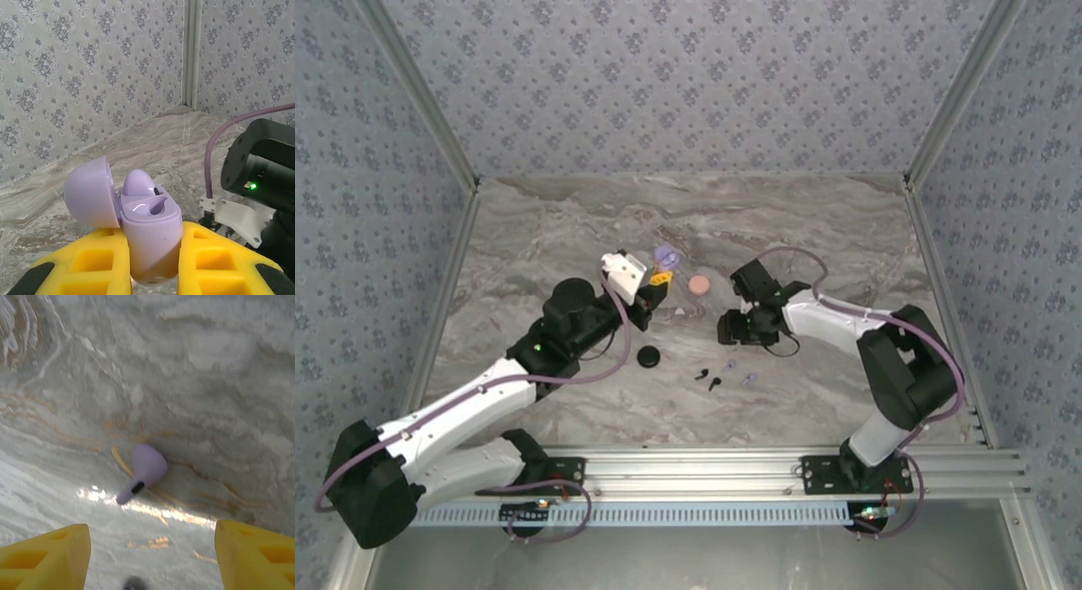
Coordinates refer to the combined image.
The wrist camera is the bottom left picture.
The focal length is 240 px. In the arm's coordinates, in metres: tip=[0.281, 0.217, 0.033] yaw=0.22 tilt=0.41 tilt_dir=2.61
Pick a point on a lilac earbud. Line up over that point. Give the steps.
Lilac earbud: at (147, 469)
Spot straight below the gripper: (164, 511)
Gap right in the picture ≈ -0.004 m
Gap up in the picture ≈ 0.022 m
Picture right, in the arm's axes = (cos(yaw), sin(yaw)) = (cos(0.22), sin(0.22)) = (0.976, 0.218)
Picture up, in the arm's axes = (-sin(yaw), cos(yaw)) = (-0.218, 0.976)
Move = gap right × picture right + gap up × picture up = -0.004 × (0.976, 0.218) + 0.022 × (-0.218, 0.976) = (-0.009, 0.021) m
Target = tip + move = (0.281, 0.217) + (-0.009, 0.021) = (0.272, 0.238) m
Distance to move = √((-0.009)² + 0.021²) = 0.023 m
Lined up already (within 0.02 m)? 0.023 ≥ 0.02, so no
